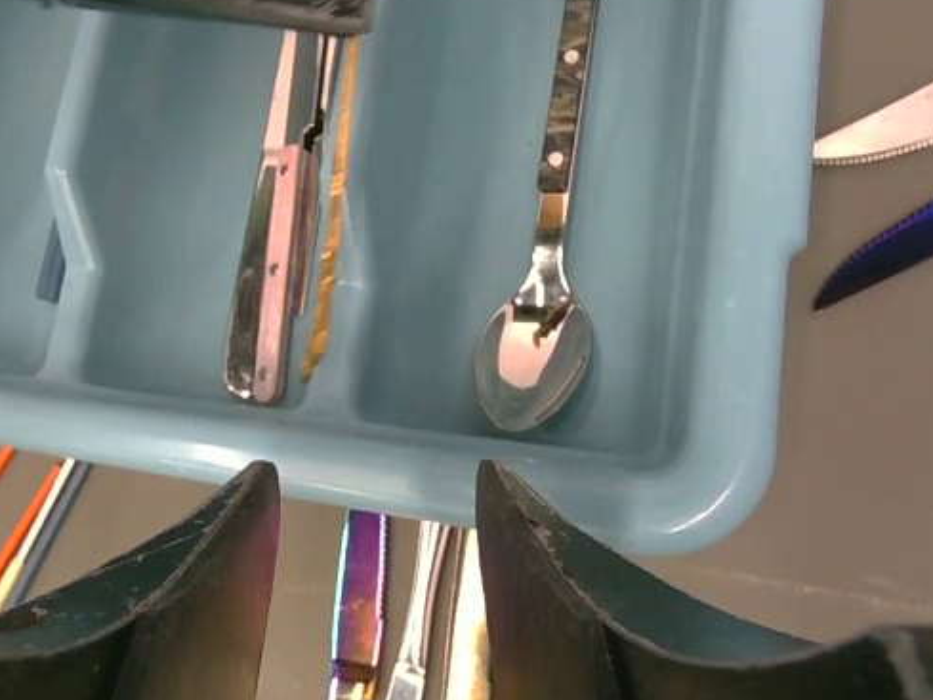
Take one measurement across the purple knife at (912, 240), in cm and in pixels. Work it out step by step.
Real span ~ 1.7 cm
Opposite edges: (900, 219), (924, 261)
Apparent span = sqrt((924 - 900)**2 + (261 - 219)**2) = 48 px
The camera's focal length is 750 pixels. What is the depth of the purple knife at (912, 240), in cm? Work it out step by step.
Depth = focal length * real span / apparent span = 750 * 1.7 / 48 = 26.6 cm
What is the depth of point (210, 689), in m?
0.09
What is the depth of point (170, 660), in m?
0.07
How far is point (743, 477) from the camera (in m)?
0.18
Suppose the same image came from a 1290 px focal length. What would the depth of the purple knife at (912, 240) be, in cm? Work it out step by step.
Depth = focal length * real span / apparent span = 1290 * 1.7 / 48 = 45.7 cm
